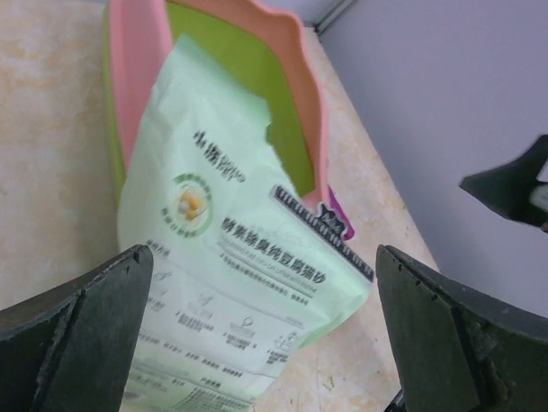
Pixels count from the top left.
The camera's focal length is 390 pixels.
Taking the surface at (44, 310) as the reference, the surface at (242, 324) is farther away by 9.4 in.
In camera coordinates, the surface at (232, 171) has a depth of 13.3 in.
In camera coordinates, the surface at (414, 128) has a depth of 34.3 in.
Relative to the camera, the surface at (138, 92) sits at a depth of 15.0 in.
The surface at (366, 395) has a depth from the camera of 22.6 in.
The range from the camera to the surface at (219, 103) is 12.6 in.
